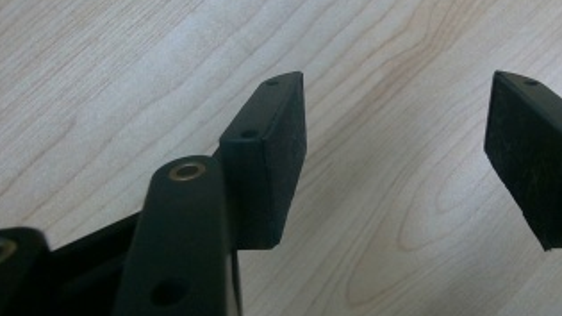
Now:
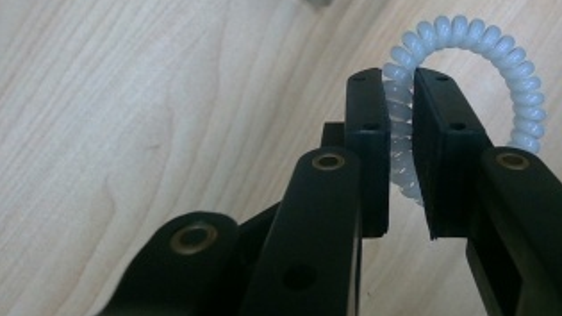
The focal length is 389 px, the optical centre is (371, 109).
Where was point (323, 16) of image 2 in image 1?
out of view
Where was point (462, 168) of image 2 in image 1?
on the gripper
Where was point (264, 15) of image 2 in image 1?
out of view
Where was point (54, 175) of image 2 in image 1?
out of view
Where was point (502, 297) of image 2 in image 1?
on the gripper
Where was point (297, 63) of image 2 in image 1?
out of view
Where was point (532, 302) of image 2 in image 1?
on the gripper
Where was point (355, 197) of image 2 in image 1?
on the gripper
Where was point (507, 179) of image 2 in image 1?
on the gripper
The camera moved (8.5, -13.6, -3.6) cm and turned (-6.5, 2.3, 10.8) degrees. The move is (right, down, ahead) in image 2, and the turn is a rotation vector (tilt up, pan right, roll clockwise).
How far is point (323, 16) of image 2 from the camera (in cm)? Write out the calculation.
Match in image 1: out of view, so can't triangulate
Depth ≈ 20.1 cm
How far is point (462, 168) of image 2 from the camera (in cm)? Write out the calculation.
Match in image 1: it moves with the camera, so can't triangulate
Depth ≈ 8.3 cm
